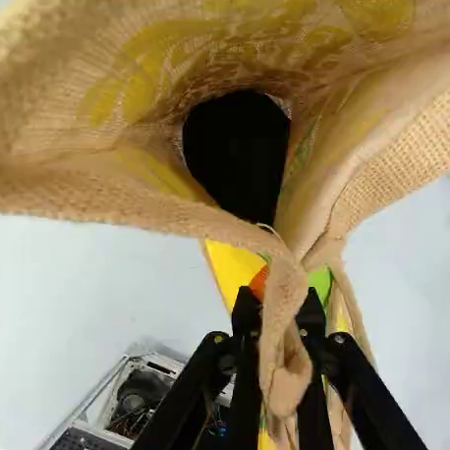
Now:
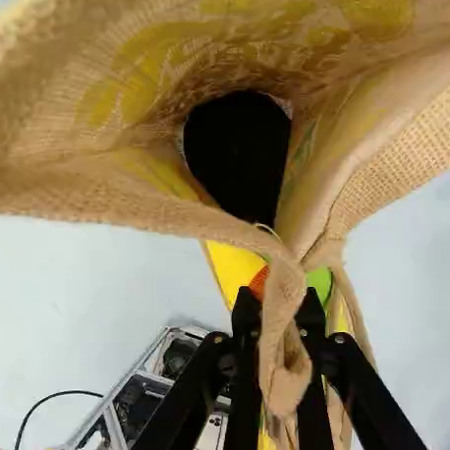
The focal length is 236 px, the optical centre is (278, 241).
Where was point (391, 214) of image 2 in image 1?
[397, 240]
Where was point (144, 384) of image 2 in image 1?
[83, 441]
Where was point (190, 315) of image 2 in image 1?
[157, 339]
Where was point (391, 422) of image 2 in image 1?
on the gripper
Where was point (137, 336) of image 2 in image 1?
[90, 361]
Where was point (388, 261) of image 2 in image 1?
[390, 292]
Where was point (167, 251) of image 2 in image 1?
[136, 262]
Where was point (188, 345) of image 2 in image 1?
[148, 379]
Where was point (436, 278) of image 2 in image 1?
[440, 314]
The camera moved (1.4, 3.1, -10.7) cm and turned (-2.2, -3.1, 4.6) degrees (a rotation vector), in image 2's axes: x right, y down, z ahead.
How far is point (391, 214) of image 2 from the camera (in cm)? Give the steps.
Same point in image 1: (397, 240)
Lens distortion: small
Without the rotation = (397, 240) rotated by (2.2, 3.1, -4.6) degrees = (413, 220)
Parallax in x = 413 - 391 = 22 px
Pixels from centre = 413 - 278 = 135 px
Depth = (focal length · move right - pixels from centre · move ahead) / parallax = (236 · 1.4 - 135 · (-10.7)) / 22 = (330.4 - (-1444.5)) / 22 = 1774.9 / 22 = 80.7 cm
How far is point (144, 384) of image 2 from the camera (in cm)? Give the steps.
Same point in image 1: (83, 441)
Lens distortion: too large to triangulate
Depth by eye ≈ 53.7 cm
